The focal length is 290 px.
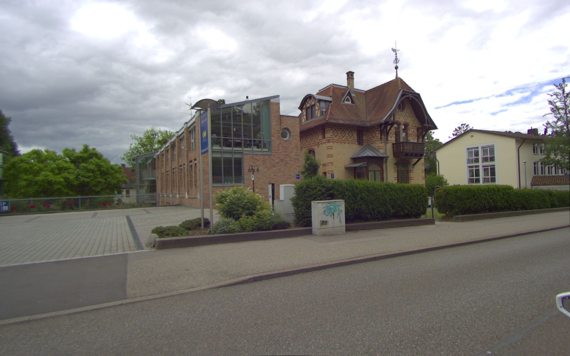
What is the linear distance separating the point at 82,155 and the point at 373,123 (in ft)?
119

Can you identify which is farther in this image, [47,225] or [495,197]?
[495,197]

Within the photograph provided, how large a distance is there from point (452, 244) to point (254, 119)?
18.5 metres

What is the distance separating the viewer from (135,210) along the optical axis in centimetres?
1734

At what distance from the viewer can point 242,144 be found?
776 inches

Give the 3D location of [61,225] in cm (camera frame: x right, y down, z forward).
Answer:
(-890, 170, 1154)

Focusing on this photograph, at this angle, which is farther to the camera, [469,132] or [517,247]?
[469,132]

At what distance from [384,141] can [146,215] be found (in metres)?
18.8

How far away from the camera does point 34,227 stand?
10929mm

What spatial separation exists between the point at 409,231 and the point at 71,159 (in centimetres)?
4401

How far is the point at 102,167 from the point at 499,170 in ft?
180

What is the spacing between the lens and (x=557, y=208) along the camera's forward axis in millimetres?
20062

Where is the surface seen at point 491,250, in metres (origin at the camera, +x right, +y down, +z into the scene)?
(5.23, 1.72, 7.47)

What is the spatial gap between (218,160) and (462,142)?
136 feet

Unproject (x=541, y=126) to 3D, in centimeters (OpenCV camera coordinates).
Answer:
(3586, -732, 4120)

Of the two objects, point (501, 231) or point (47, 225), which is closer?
point (501, 231)

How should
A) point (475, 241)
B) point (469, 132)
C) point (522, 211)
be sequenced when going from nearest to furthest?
point (475, 241), point (522, 211), point (469, 132)

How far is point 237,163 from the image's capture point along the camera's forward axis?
2327 cm

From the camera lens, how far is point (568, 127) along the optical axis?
1552 inches

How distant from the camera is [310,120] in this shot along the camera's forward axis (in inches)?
1001

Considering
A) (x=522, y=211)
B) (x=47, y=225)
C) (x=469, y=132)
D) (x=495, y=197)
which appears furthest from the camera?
(x=469, y=132)

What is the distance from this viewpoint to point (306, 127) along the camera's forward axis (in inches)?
962

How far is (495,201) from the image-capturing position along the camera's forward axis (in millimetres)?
16319
